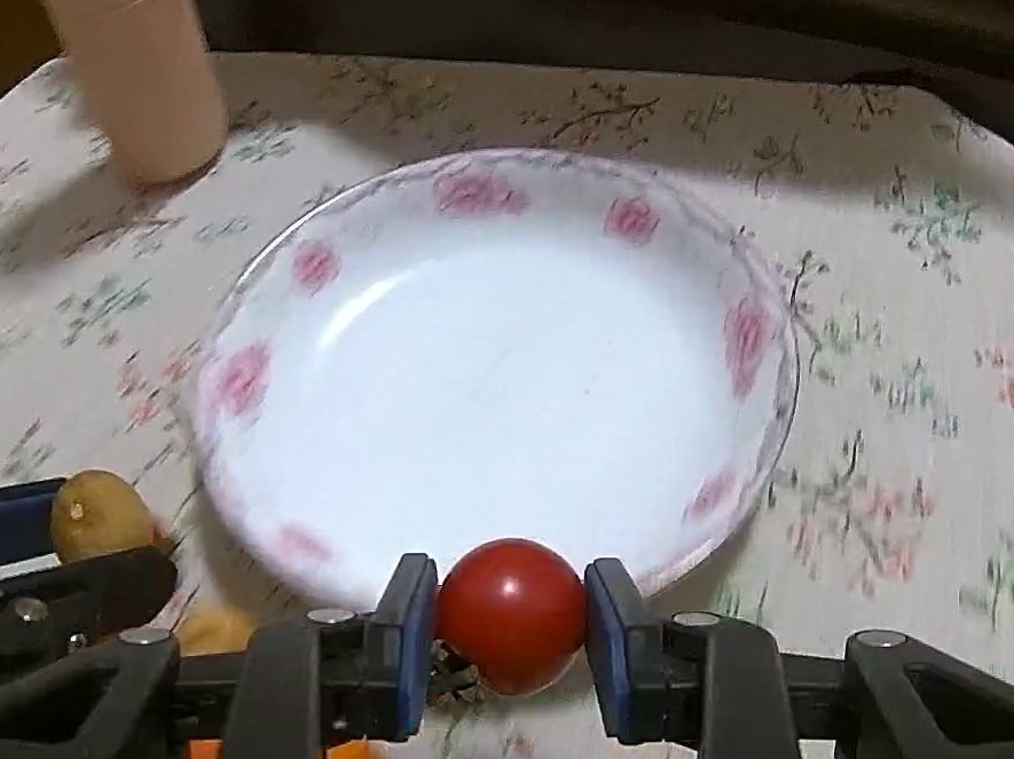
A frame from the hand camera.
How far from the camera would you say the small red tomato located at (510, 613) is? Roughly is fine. The depth is 13cm.
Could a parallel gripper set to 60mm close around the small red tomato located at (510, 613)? yes
